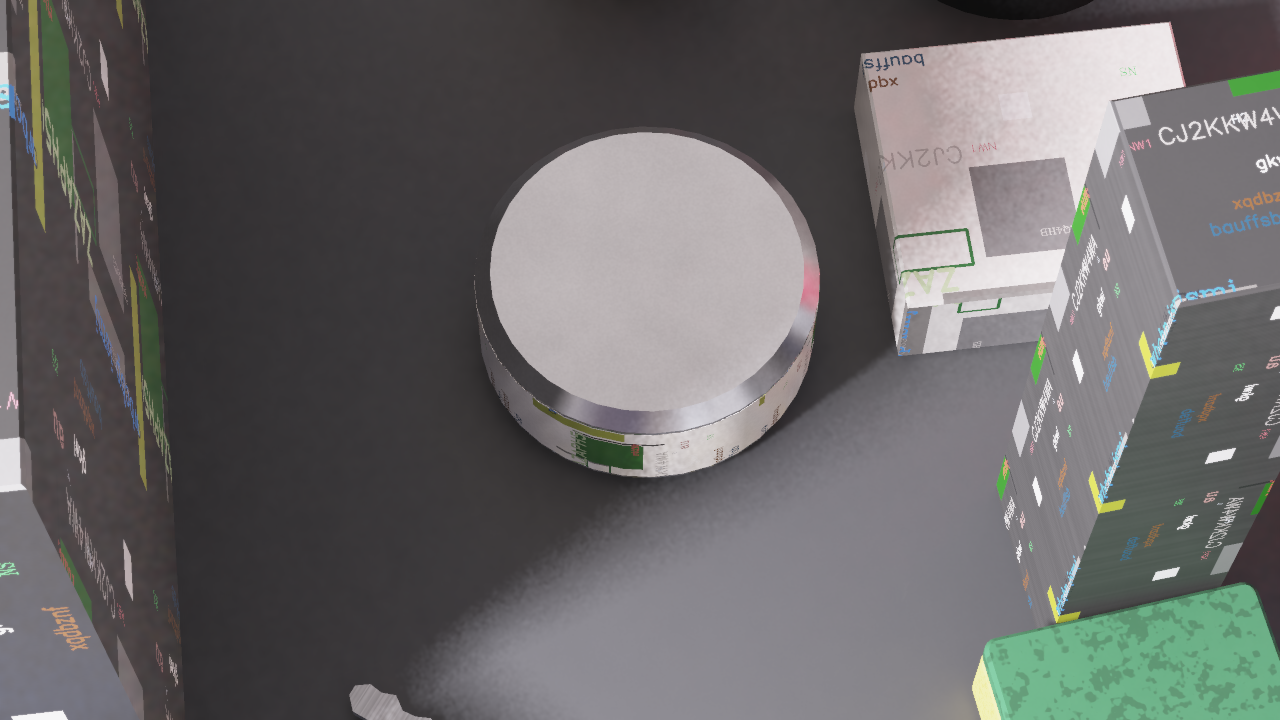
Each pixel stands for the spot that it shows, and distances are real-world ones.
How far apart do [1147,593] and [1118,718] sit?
0.031 metres

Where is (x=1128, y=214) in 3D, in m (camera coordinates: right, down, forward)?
(0.093, -0.028, 0.541)

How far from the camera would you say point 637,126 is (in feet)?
2.474

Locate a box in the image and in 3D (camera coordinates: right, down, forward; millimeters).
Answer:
(989, 170), at (88, -48, 716)

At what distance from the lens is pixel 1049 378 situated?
629mm

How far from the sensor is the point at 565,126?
75.4cm

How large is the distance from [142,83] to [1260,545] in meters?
0.309

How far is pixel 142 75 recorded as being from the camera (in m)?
0.743

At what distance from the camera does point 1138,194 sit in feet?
1.744

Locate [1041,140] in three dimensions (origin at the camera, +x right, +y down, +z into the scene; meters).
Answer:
(0.102, -0.055, 0.720)

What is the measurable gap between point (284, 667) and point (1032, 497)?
0.184 m

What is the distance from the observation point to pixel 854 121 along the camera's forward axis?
0.755m

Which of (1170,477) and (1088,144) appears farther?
(1088,144)

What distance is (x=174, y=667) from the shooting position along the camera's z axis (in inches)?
26.45

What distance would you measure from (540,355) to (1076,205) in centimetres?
14.1

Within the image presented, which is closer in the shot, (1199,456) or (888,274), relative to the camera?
(1199,456)

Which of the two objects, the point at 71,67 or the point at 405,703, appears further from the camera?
the point at 405,703

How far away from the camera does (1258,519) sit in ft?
2.316
